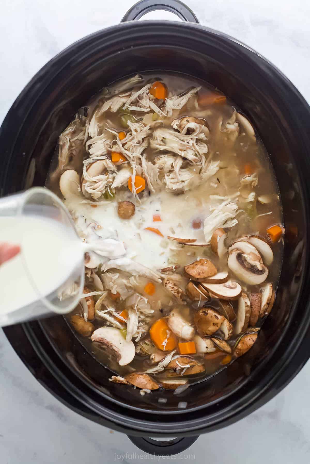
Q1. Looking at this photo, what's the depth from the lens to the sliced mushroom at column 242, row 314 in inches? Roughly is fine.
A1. 17 inches.

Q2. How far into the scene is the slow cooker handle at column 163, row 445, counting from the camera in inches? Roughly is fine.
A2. 16 inches.

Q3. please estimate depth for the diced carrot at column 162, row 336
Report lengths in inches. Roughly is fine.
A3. 17 inches.

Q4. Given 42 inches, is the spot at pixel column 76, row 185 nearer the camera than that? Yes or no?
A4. Yes.

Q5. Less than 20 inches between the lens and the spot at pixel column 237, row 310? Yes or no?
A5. Yes.

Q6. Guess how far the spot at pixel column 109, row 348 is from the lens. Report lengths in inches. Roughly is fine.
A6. 17 inches.

